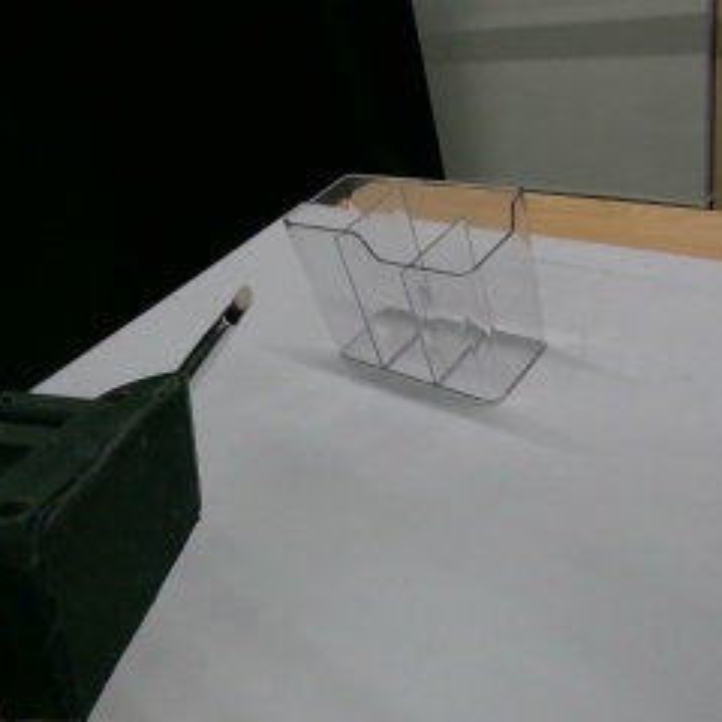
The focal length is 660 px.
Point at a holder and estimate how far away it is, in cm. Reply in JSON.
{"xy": [413, 248], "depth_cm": 37.9}
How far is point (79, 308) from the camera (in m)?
1.097
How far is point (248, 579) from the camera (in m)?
0.307
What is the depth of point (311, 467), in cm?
35.5
